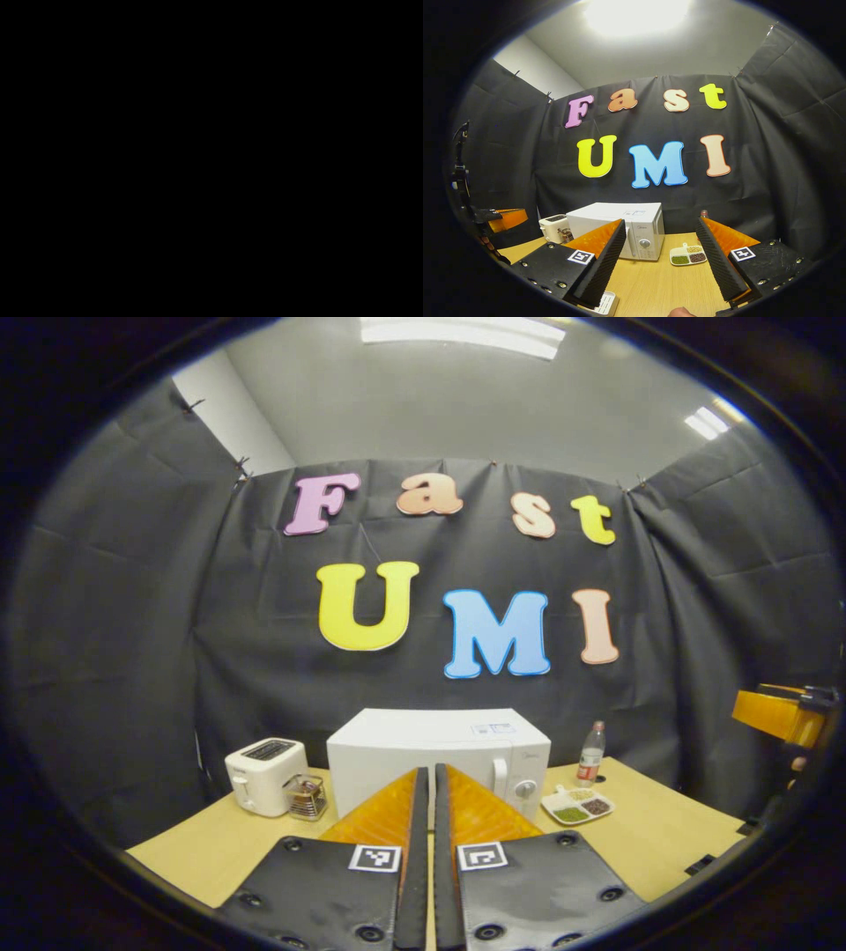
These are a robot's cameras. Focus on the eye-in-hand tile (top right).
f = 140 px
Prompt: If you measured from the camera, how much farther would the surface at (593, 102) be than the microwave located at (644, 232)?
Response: 62.8 cm

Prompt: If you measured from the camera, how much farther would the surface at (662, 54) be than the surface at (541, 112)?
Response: 52.4 cm

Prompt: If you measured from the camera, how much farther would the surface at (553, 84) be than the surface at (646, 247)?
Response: 135.3 cm

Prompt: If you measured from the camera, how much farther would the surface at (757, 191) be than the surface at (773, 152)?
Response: 8.7 cm

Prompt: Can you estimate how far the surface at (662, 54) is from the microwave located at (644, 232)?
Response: 253.2 cm

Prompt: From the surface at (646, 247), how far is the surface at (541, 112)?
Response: 150.5 cm

